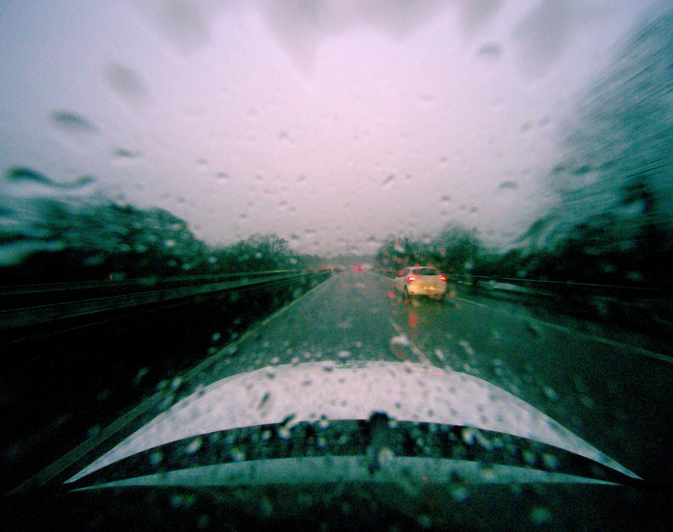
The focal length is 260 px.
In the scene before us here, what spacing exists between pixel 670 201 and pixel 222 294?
1924 centimetres

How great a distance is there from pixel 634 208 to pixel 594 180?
2.46m

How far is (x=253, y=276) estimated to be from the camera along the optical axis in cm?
1004

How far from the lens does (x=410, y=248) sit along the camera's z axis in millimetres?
55465

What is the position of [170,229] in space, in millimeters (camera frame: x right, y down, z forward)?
(-19947, -4388, 31566)

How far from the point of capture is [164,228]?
2965 cm

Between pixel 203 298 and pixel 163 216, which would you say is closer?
pixel 203 298

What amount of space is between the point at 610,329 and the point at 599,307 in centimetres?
577

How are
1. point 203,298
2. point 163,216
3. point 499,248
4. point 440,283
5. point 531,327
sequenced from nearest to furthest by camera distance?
point 531,327 < point 203,298 < point 440,283 < point 499,248 < point 163,216

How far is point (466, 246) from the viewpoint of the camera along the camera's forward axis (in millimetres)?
34898

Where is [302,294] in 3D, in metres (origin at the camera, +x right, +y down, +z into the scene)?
(-1.86, 1.54, 14.26)

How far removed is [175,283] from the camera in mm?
5795

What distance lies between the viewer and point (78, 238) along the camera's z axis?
19825mm

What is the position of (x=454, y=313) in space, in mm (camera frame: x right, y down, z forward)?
(4582, 1818, 9825)

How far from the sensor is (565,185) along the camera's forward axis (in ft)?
47.4

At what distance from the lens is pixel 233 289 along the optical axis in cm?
906

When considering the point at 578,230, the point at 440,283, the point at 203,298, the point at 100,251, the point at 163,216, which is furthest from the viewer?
the point at 163,216

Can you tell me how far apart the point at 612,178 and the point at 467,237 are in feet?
88.9

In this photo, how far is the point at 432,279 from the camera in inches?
393

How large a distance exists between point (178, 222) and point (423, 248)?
32.9 m

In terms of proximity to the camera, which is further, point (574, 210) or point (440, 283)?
point (574, 210)

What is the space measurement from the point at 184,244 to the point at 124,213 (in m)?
8.18

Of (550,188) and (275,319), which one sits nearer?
(275,319)
